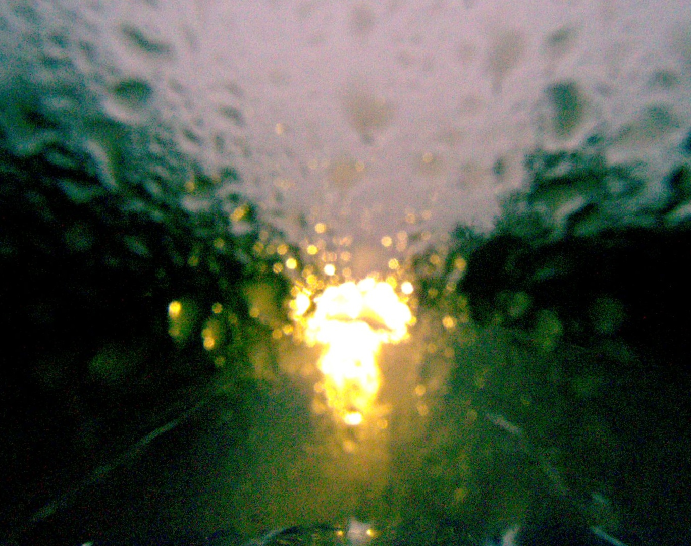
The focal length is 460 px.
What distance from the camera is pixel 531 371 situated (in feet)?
28.6

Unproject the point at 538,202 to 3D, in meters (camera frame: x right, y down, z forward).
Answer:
(12.69, -4.59, 30.09)

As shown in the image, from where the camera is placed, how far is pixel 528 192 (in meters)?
34.1

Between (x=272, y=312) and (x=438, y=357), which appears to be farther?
(x=272, y=312)

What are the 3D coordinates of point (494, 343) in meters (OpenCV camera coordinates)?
(4.44, 2.12, 13.49)

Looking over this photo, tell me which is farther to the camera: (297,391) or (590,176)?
(590,176)

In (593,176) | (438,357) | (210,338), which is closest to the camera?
(438,357)

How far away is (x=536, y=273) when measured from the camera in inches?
1132

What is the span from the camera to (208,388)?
8500 millimetres

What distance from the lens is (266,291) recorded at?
4311 cm

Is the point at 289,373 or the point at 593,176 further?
the point at 593,176

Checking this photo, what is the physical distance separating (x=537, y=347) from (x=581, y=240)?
16.7 meters

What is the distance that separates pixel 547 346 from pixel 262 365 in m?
7.62

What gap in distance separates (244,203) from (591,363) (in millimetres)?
58399

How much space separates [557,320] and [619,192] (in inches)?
668

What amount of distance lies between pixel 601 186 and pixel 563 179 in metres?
2.78

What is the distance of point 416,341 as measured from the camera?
46.9ft

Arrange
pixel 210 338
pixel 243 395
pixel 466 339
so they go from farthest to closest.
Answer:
pixel 210 338
pixel 466 339
pixel 243 395

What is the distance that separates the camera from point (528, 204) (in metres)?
32.5

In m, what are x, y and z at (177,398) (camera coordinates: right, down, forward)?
(-2.85, 2.14, 7.80)

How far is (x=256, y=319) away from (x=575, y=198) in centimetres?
2397

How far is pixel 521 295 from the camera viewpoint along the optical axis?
27414 mm

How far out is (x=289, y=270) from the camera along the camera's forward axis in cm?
5079
